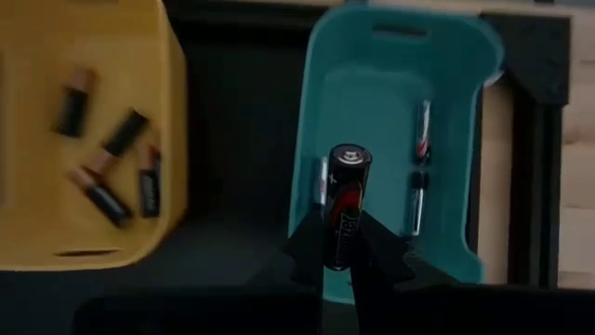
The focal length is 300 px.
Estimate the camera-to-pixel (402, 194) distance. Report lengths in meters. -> 0.211 meters
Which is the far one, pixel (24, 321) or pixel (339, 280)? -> Pixel (24, 321)
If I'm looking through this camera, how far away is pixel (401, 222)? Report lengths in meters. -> 0.210 meters
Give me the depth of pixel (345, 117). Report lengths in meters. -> 0.214 meters
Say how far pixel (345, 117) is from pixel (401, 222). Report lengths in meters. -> 0.083 meters
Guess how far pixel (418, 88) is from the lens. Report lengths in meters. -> 0.212 meters
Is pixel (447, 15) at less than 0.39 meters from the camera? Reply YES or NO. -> YES
